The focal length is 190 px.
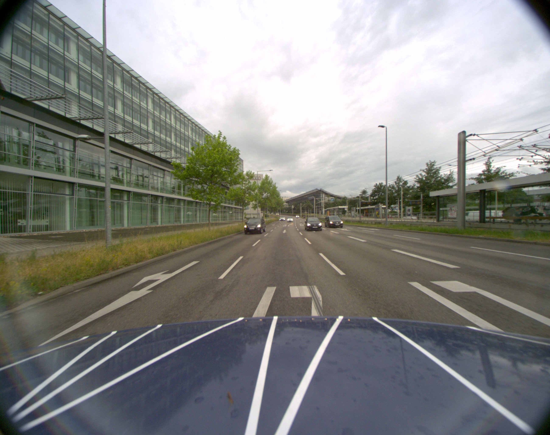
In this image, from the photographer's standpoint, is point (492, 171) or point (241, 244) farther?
point (492, 171)

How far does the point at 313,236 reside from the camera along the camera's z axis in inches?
625

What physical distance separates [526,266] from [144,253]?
1293 cm

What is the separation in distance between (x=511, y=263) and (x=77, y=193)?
2571cm

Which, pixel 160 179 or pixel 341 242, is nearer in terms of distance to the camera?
pixel 341 242

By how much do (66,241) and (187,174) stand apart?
8979 millimetres

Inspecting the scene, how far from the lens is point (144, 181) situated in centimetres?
2362

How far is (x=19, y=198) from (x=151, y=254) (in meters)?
19.8

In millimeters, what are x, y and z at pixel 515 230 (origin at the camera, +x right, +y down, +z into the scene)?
(13956, 635, 11261)

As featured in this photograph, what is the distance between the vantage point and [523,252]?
753 centimetres

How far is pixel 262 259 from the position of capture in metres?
7.95

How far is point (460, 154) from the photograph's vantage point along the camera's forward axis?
1379 cm

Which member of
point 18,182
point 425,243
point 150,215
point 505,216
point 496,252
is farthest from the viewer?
point 150,215

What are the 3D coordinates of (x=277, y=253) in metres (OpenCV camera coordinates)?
(0.07, 1.57, 8.98)

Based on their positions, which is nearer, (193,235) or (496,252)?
(496,252)

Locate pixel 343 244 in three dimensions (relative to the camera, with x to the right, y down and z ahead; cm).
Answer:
(377, 141, 1089)

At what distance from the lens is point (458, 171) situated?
45.7 ft

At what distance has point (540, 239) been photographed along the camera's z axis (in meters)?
9.17

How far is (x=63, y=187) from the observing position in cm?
1589

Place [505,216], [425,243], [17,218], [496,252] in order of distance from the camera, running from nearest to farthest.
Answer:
[496,252] < [425,243] < [505,216] < [17,218]

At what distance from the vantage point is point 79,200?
1747 cm

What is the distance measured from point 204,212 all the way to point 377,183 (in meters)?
61.2

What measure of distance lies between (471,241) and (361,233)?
7.18 metres
